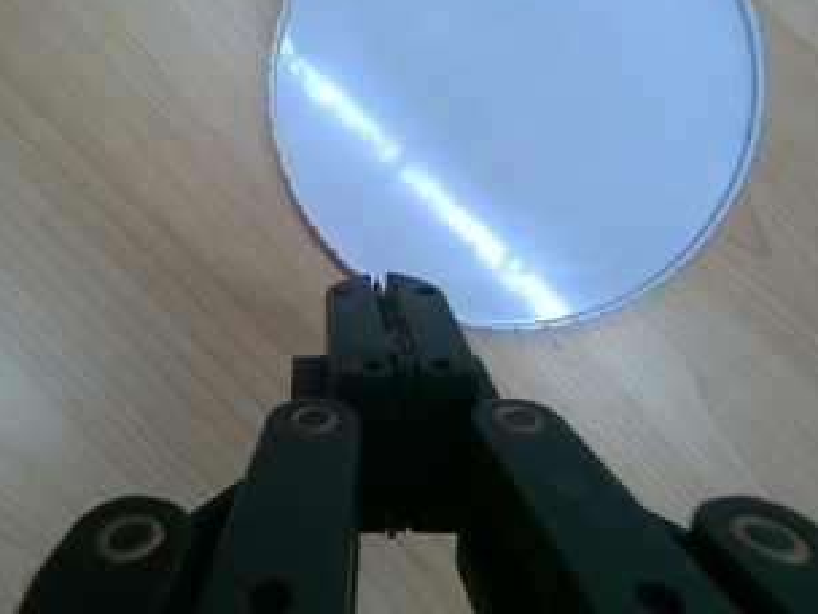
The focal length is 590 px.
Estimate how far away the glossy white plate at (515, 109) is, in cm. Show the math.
Actual size: about 16.4 cm
Edge pixels: (278, 148), (752, 148)
Apparent size = 752 - 278 = 474 px
Distance = focal length * actual size / apparent size = 590 * 16.4 / 474 = 20.4 cm
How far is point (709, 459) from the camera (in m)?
0.213
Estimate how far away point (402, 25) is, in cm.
20.4
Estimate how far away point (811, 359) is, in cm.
21.2
